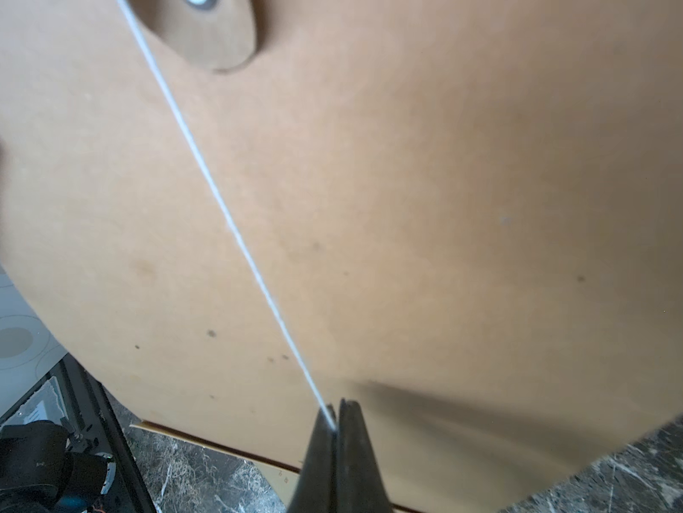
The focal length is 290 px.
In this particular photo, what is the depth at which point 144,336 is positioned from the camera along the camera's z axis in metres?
0.13

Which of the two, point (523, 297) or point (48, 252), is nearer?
point (523, 297)

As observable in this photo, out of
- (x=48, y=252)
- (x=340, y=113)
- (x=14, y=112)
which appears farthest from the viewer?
(x=48, y=252)

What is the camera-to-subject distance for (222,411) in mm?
154

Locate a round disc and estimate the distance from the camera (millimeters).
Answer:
(218,35), 48 millimeters

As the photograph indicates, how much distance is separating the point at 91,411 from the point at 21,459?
199mm

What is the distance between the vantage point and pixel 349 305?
78 millimetres

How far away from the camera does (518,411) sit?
0.272 ft

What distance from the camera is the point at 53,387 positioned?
557 mm

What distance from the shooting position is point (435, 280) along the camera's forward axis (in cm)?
6.6

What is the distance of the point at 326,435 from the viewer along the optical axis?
0.255 feet

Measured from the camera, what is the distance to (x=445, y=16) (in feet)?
0.14

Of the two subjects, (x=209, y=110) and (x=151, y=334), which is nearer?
(x=209, y=110)

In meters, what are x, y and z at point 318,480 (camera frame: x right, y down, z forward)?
(-0.005, 0.046, 0.064)

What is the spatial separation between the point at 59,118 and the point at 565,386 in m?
0.14

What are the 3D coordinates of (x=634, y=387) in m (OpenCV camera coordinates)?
(0.068, 0.028, 0.067)

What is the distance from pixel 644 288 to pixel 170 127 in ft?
0.33

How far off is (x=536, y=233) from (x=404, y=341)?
0.136 feet
